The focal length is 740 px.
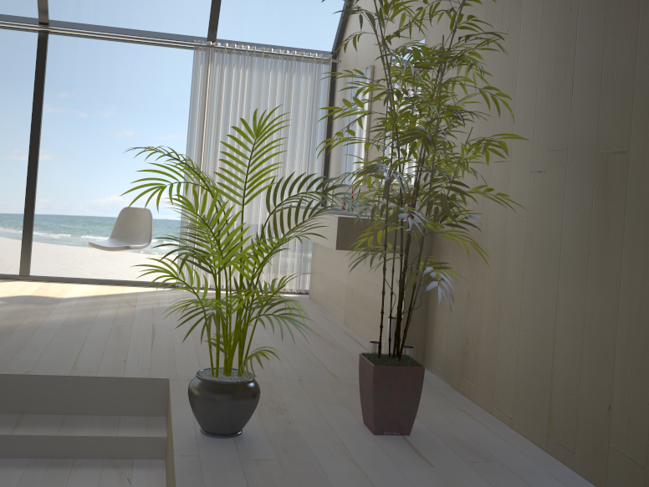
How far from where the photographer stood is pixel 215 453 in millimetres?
2483

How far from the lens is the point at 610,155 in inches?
98.0

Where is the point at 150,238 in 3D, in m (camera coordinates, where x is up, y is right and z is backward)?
(0.04, -1.37, -5.79)

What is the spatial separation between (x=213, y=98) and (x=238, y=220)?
1.05 meters

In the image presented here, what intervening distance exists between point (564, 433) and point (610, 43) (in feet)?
4.47

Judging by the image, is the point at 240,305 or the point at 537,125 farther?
the point at 537,125

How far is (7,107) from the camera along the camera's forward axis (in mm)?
15075

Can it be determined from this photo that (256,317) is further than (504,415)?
No

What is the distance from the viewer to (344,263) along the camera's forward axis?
17.3ft

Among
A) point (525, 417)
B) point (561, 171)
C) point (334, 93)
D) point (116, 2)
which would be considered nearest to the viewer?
point (561, 171)

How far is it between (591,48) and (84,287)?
177 inches

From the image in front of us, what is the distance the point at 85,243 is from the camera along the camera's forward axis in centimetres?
1593

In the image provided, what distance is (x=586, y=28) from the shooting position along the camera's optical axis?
2.65 metres

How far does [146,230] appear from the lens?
19.1ft

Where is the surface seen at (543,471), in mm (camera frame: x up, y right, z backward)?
(-767, 738, -2597)

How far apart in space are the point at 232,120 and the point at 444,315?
3099 mm

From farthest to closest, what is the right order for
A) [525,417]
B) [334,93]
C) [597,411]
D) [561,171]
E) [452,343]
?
[334,93] → [452,343] → [525,417] → [561,171] → [597,411]

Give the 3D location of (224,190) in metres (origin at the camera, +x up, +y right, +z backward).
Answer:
(0.45, -0.84, -6.21)

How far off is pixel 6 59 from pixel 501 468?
15044 millimetres

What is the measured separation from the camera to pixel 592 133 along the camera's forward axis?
8.52 ft

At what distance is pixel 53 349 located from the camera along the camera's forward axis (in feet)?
12.3

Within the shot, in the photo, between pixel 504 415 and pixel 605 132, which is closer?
pixel 605 132

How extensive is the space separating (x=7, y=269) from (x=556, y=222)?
1470 cm
